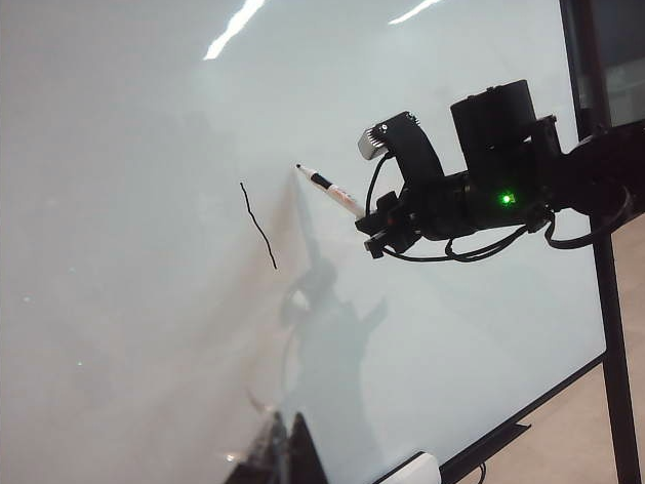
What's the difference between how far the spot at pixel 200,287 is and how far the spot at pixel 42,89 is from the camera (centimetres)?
8.6
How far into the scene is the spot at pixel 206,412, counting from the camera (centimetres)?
55.5
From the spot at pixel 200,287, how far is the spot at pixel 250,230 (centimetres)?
8.9
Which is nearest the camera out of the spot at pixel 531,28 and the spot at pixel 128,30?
spot at pixel 128,30
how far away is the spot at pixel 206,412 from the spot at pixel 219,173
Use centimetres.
28.2
